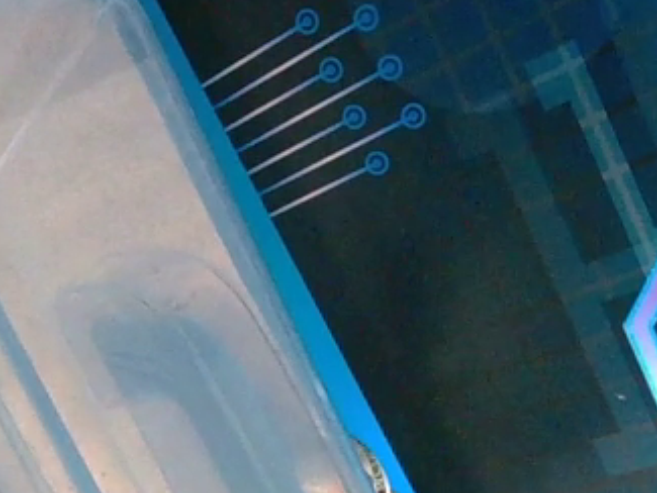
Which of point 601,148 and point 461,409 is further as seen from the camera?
point 461,409

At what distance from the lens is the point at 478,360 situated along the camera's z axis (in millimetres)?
596

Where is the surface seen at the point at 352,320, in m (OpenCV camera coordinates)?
(0.019, 0.059, 0.619)

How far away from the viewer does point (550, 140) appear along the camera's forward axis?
1.759 ft

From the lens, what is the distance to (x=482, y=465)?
2.032 feet

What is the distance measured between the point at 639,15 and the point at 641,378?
0.244 m

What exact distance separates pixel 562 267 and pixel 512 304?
0.145 feet

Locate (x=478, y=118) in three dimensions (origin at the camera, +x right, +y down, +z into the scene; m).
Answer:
(0.101, -0.086, 0.547)

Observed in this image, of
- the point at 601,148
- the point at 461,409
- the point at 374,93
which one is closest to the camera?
the point at 601,148

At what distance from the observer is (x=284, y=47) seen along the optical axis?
57.6cm

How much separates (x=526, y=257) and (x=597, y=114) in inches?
4.19

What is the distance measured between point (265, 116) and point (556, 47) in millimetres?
209

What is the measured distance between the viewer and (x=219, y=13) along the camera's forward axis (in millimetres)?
585

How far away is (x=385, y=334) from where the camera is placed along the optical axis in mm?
613

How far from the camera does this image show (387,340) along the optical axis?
614 millimetres

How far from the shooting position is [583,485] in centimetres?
59.7

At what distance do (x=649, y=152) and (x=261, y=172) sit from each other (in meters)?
0.272

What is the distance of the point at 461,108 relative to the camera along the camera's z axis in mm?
549

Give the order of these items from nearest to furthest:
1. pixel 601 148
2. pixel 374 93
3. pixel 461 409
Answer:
pixel 601 148 < pixel 374 93 < pixel 461 409

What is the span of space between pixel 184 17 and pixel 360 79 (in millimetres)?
143

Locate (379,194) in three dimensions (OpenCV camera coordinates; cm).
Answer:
(3.6, -3.7, 58.5)

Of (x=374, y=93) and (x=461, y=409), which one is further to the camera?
(x=461, y=409)
